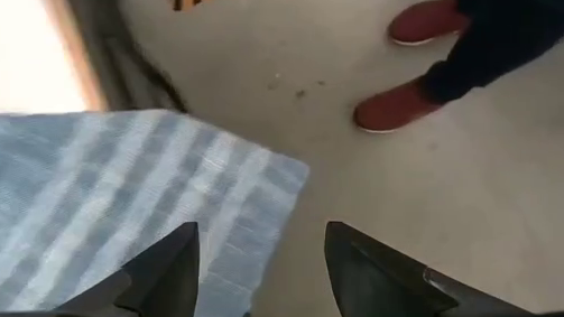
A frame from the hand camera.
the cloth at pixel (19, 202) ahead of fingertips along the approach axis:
1.6 in
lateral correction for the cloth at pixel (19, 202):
left
